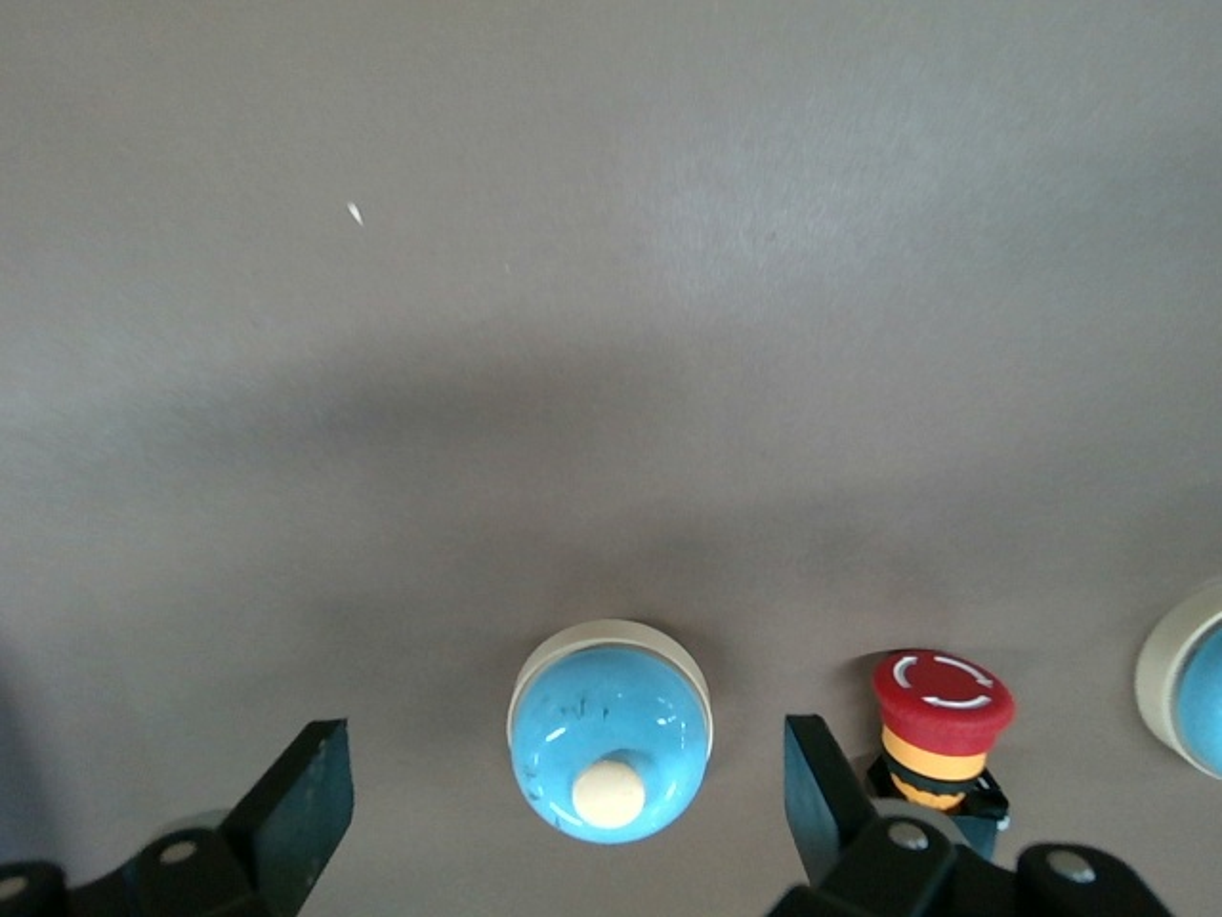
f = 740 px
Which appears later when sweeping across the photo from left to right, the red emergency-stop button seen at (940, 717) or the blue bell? The red emergency-stop button.
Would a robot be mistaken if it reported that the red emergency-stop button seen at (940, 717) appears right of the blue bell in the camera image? No.
